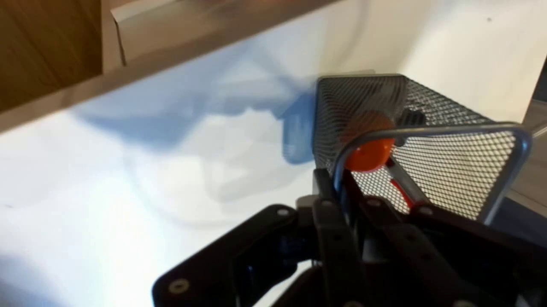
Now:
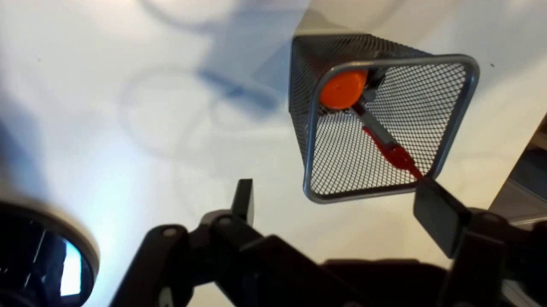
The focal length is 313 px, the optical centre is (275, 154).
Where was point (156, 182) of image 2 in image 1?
hidden
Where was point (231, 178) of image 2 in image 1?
hidden
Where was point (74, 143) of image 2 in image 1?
[78, 268]
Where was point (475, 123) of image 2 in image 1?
[482, 80]
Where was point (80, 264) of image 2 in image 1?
out of view
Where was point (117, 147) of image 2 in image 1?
[126, 253]
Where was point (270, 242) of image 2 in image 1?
on the gripper
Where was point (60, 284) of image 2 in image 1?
out of view
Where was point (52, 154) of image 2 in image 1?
[61, 287]
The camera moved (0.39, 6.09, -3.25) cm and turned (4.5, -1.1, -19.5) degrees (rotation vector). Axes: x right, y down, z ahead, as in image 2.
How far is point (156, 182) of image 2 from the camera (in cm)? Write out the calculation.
Match in image 1: hidden, so can't triangulate
Estimated depth ≈ 31.0 cm
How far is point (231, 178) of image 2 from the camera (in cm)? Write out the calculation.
Match in image 1: hidden, so can't triangulate
Estimated depth ≈ 32.6 cm
